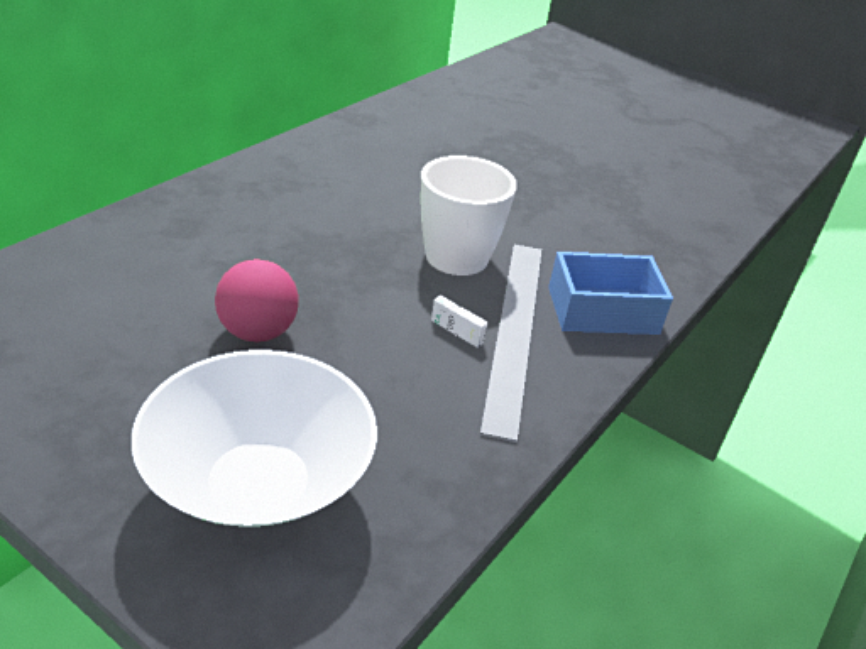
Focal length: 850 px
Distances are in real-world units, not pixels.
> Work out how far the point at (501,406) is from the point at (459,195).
25.3 centimeters
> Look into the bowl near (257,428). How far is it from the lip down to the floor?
4.9 centimeters
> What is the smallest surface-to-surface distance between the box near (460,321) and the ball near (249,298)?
11.7 centimeters
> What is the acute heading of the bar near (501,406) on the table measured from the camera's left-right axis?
80 deg
